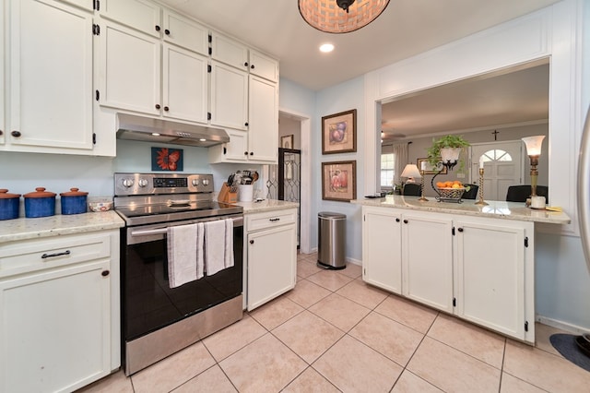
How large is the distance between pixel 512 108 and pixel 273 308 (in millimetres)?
5901

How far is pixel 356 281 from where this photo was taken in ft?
8.82

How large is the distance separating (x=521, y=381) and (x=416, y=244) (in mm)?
1031

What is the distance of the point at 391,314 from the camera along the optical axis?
80.7 inches

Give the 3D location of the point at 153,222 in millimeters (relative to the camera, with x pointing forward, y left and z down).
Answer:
(1443, 891, 165)

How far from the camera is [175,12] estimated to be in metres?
1.89

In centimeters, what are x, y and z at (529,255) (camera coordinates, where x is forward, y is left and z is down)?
(158, -162, 40)

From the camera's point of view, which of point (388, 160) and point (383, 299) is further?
point (388, 160)

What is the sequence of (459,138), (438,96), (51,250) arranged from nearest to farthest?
1. (51,250)
2. (459,138)
3. (438,96)

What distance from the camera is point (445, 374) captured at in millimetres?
1421

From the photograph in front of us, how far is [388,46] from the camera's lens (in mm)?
2414

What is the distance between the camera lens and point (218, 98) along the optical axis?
217 centimetres

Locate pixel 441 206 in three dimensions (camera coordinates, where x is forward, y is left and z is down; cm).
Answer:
(207, -132, 9)

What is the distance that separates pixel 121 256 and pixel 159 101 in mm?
1209

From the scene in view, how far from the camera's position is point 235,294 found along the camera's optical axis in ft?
6.24

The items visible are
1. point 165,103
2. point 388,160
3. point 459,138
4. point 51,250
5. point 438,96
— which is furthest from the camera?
point 388,160

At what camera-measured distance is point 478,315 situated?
179 centimetres

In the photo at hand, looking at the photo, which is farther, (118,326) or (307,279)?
(307,279)

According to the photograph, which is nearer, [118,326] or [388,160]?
[118,326]

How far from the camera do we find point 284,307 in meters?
2.14

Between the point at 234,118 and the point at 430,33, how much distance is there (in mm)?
2068

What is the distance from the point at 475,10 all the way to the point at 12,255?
3.47 meters

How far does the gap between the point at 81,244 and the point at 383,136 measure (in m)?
7.44
